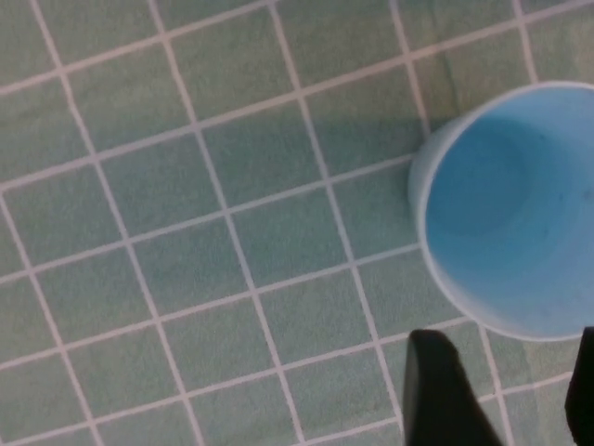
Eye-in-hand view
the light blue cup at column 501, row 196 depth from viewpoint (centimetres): 25.1
